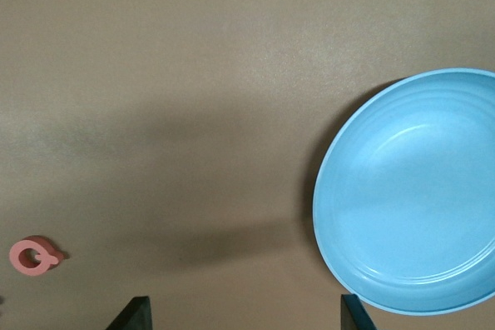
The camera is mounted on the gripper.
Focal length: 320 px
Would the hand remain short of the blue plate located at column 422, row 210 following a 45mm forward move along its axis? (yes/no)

Yes

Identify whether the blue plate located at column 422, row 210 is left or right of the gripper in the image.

Right

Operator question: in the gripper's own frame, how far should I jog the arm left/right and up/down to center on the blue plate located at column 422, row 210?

Right by 141mm, then up by 24mm

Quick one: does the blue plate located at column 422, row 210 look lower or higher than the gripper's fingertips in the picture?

Higher

